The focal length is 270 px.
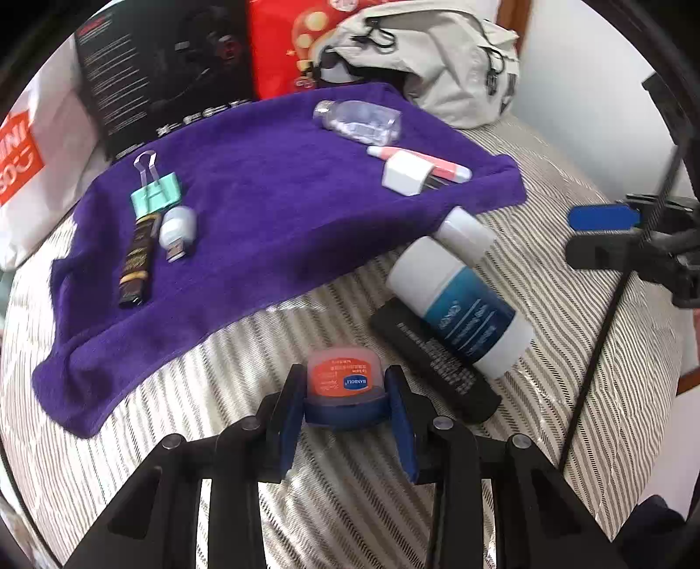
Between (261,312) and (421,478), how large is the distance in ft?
0.37

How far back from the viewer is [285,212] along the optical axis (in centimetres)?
17.2

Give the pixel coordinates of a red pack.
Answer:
[285,44]

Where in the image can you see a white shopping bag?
(31,145)

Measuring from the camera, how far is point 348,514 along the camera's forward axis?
9.5 cm

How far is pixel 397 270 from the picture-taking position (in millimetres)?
128

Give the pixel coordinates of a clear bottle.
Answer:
(359, 118)

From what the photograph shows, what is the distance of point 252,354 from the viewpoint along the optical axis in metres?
0.13

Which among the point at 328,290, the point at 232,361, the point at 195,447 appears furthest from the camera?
the point at 328,290

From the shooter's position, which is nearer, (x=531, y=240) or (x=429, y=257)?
(x=429, y=257)

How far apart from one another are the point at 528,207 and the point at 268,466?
0.913 ft

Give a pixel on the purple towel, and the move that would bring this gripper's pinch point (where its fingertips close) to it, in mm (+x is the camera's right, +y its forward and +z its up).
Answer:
(271,210), offset (-51, 42, 98)

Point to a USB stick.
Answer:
[177, 228]

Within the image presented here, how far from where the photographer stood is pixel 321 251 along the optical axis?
0.12 metres

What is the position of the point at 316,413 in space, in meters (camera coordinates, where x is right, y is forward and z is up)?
(-0.012, 0.103, -0.045)

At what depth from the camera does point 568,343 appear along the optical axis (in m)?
0.14

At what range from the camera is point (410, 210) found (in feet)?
0.44

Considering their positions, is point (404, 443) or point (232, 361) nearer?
point (404, 443)

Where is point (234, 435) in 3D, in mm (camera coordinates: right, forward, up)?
(-34, 69, -40)

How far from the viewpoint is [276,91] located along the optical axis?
9.95 inches

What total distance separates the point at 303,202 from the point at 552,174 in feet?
1.08

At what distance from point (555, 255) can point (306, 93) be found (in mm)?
291

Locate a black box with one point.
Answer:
(162, 66)
